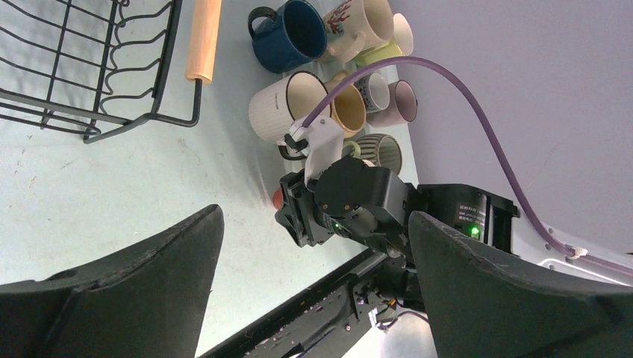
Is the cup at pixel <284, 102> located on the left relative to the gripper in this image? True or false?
True.
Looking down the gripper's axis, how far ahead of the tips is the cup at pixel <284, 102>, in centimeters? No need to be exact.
26cm.
